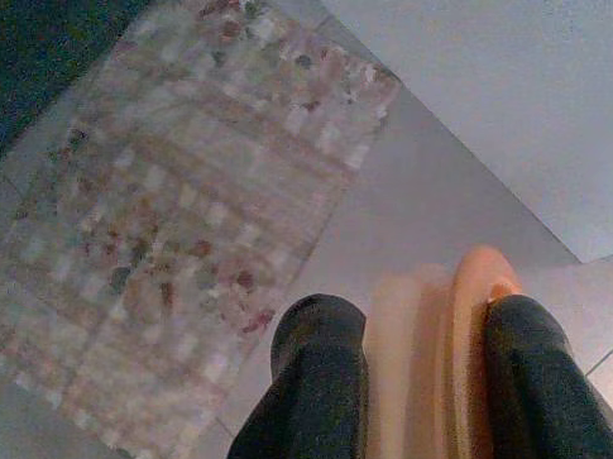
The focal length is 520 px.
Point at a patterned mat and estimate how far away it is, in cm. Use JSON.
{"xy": [167, 215], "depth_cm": 71.9}
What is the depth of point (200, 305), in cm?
71.2
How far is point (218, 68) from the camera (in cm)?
71.9
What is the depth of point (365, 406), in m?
0.073
